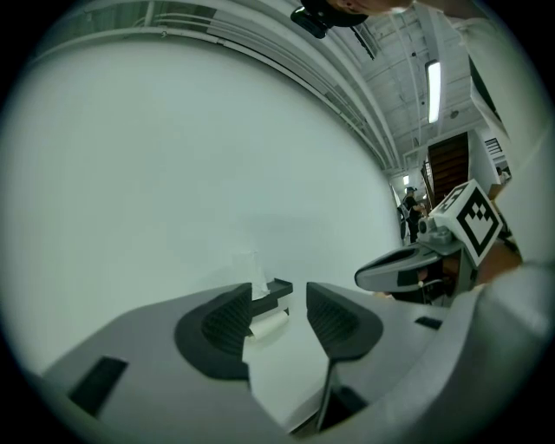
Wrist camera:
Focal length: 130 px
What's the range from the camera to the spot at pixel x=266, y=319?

25.7 centimeters

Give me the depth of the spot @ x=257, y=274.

25.7 centimeters

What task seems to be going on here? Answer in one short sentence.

A gripper seems to be reaching toward a small white item in front of a black object.

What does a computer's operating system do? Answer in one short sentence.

It manages the computer's hardware and lets other programs run.

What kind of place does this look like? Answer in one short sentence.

It looks like an indoor workspace with a white wall and exposed pipes near the ceiling.

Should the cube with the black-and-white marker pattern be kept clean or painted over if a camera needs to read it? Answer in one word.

Clean

